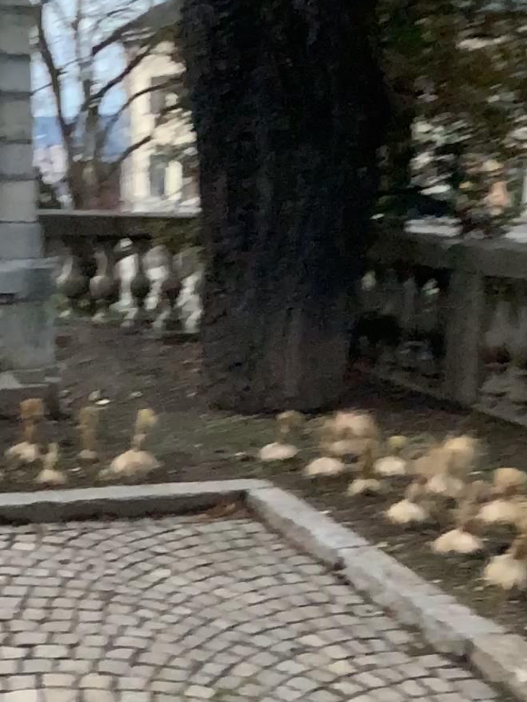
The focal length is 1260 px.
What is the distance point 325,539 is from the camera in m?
4.71

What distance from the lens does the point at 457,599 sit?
13.6 feet

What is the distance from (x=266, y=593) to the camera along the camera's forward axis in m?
4.29

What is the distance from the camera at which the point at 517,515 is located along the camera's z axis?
4.45 meters

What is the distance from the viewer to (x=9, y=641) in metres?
3.76

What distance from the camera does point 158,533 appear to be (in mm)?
4885

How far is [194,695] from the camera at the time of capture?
11.4 feet
